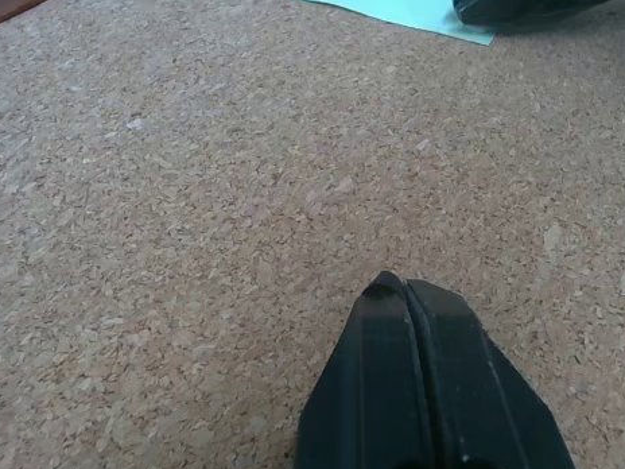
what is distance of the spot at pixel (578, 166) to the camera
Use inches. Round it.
5 inches
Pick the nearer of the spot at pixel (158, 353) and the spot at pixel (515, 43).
the spot at pixel (158, 353)
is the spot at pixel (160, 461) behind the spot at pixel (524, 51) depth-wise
no
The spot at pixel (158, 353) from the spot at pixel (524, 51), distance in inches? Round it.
6 inches
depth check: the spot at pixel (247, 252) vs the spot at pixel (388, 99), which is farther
the spot at pixel (388, 99)
